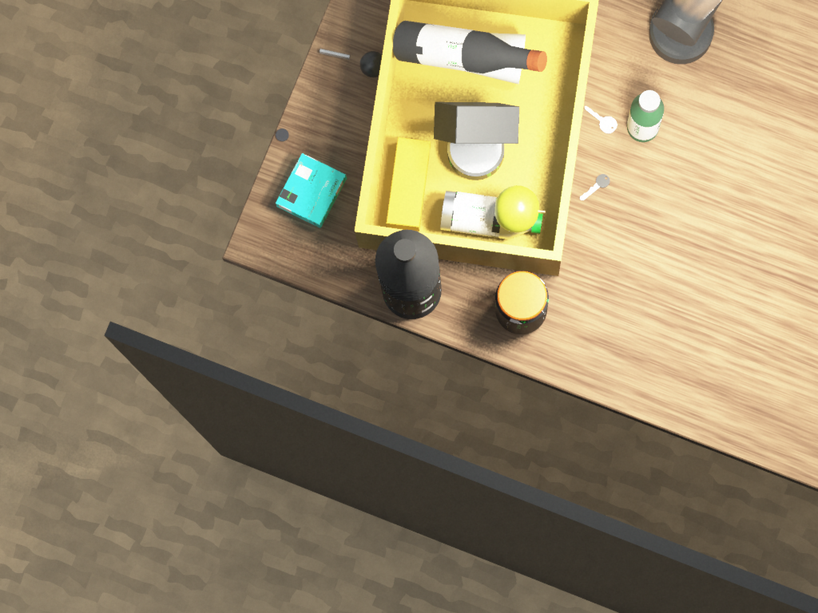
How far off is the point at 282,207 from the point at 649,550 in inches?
35.08

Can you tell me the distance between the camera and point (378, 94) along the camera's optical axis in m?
3.57

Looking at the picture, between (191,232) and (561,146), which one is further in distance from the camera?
(191,232)

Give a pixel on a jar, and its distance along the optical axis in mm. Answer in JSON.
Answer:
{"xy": [522, 302], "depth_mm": 3509}

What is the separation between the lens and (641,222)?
3647 mm

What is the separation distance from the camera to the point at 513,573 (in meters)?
4.41

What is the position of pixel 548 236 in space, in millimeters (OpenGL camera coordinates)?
(207, 104, -3644)

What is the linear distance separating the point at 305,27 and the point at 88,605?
3.748ft

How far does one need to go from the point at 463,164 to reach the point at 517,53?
0.21m

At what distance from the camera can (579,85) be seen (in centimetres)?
356.2

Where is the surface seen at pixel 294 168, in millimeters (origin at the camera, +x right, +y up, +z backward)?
(-171, 205, -3651)

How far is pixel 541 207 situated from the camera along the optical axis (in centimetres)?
365.2

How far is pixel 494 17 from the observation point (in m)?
3.71

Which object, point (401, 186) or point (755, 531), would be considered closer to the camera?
point (401, 186)

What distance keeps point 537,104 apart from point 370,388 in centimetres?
95.3

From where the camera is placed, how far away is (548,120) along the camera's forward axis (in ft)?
12.06

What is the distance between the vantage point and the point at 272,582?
4422mm

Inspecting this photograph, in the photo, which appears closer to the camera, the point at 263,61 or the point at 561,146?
the point at 561,146
